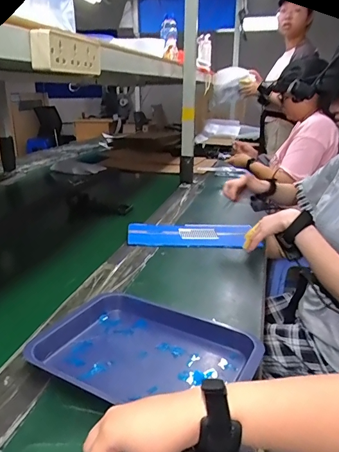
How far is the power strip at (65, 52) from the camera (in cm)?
58.5
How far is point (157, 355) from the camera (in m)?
0.520
